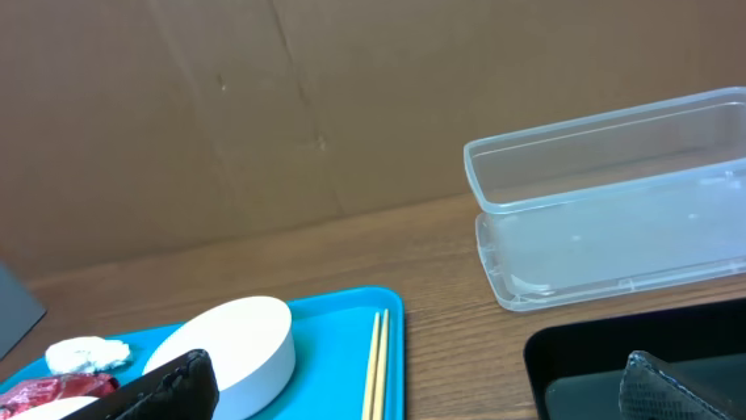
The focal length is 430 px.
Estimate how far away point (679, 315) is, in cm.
27.4
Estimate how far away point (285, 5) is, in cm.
51.7
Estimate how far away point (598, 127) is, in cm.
47.8
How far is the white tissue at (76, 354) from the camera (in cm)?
44.5
